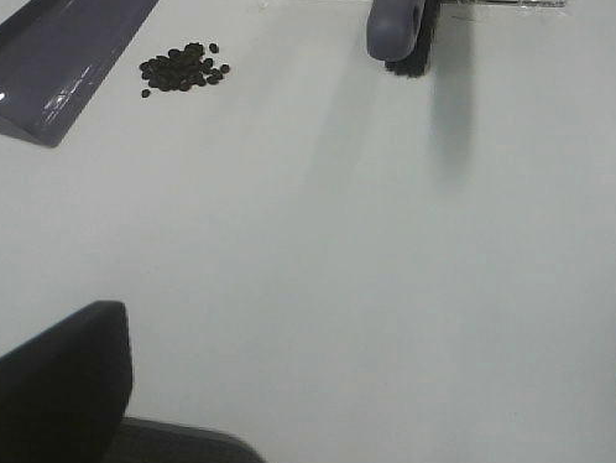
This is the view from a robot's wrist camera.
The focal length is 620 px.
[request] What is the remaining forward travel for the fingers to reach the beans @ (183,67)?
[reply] 421 millimeters
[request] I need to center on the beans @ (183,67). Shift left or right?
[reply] left
